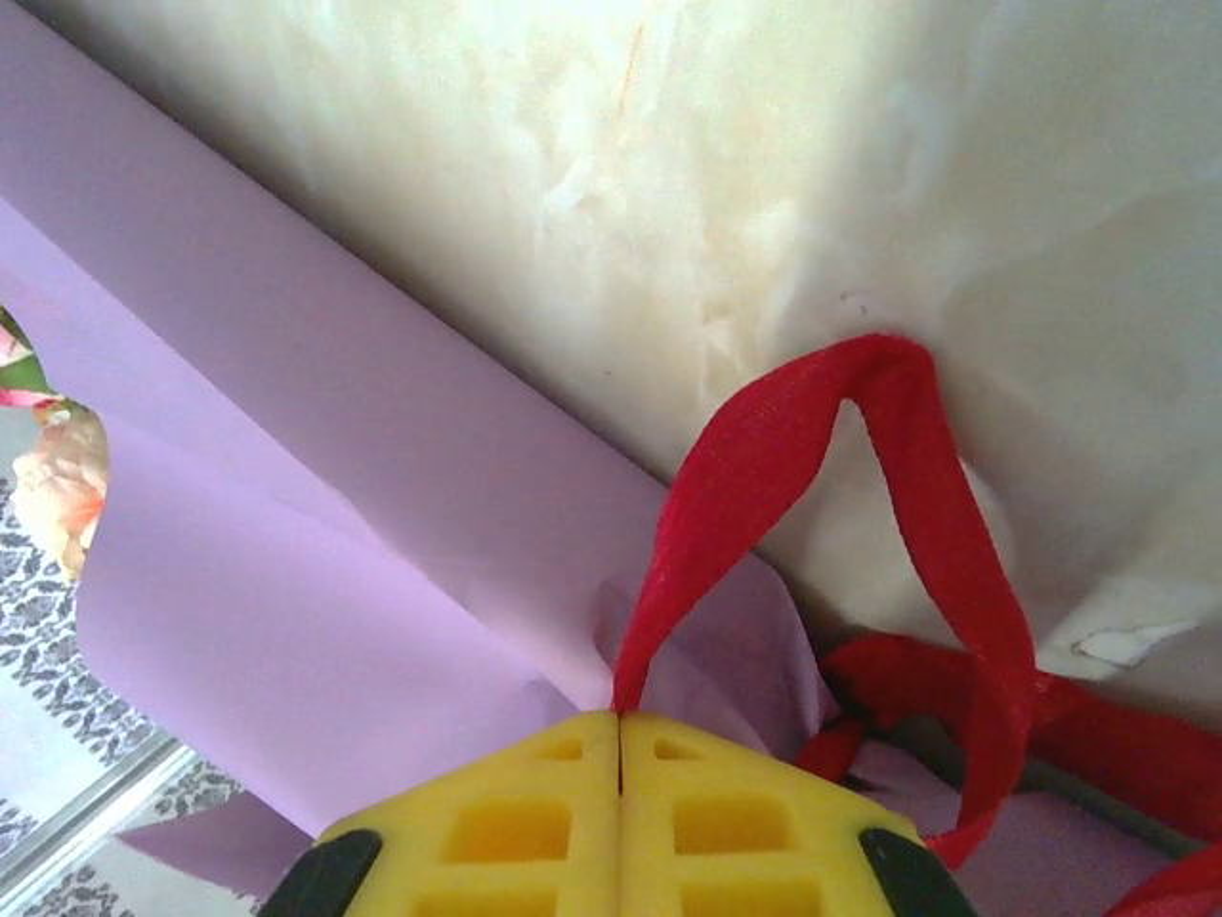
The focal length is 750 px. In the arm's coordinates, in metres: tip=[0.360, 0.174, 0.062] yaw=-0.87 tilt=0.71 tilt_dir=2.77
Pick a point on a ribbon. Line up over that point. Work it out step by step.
Ribbon: at (764, 480)
Going straight down, the gripper lands at: (806, 502)
Gap right in the image ≈ 0.000 m
Gap up in the image ≈ 0.022 m
Image right, in the arm's axes = (cos(yaw), sin(yaw)) = (cos(-0.87), sin(-0.87)) = (0.645, -0.764)
Image up, in the arm's axes = (-sin(yaw), cos(yaw)) = (0.764, 0.645)
Move = gap right · image right + gap up · image up = 0.000 · (0.645, -0.764) + 0.022 · (0.764, 0.645) = (0.017, 0.014) m
Target = tip + move = (0.360, 0.174) + (0.017, 0.014) = (0.377, 0.188) m
Distance to move = √(0.017² + 0.014²) = 0.022 m
Lined up already (within 0.02 m)? 0.022 ≥ 0.02, so no
